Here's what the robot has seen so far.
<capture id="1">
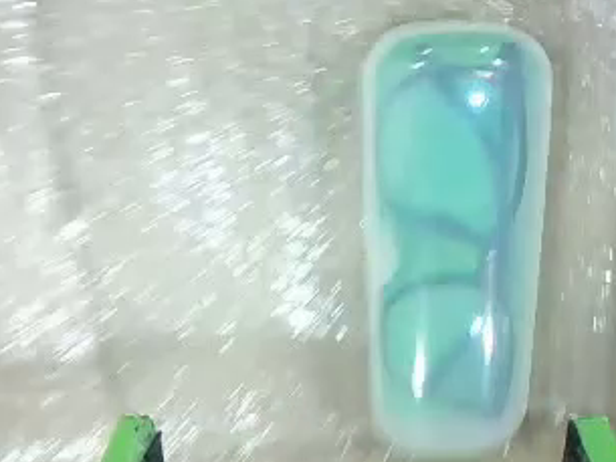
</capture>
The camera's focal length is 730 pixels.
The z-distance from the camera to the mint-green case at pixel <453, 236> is 23.2 cm.
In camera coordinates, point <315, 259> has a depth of 26.6 cm.
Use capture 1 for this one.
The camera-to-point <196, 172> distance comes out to 25.3 cm.
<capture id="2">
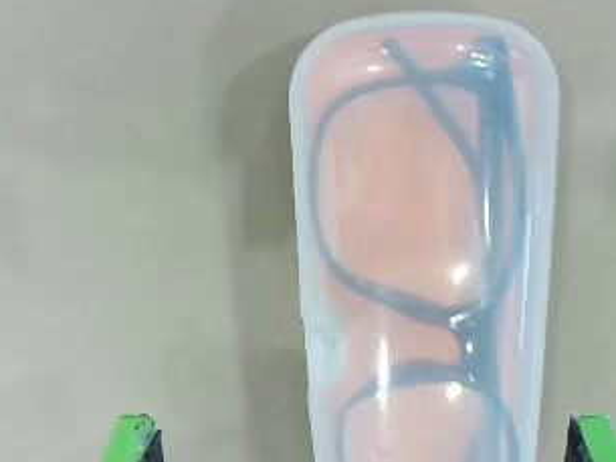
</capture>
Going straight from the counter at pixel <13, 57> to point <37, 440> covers 11.3 cm.
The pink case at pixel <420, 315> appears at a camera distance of 19.7 cm.
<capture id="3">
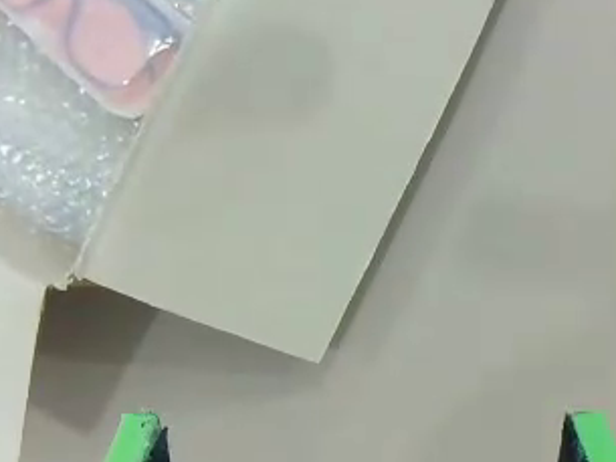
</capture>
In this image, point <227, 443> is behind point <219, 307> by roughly 5.6 cm.
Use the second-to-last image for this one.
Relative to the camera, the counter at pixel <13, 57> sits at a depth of 17.2 cm.
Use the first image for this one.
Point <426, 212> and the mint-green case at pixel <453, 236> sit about 1.2 cm from each other.
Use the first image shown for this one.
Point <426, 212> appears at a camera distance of 23.2 cm.
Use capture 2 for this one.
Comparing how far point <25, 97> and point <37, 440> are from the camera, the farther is point <37, 440>.
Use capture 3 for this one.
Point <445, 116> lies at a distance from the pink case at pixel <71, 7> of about 21.6 cm.
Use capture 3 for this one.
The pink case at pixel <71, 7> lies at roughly 38.3 cm from the camera.
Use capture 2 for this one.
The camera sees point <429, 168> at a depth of 18.4 cm.
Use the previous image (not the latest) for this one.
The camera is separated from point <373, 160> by 18.3 cm.
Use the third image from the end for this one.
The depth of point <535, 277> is 23.8 cm.
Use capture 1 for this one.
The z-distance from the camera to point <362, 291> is 26.9 cm.
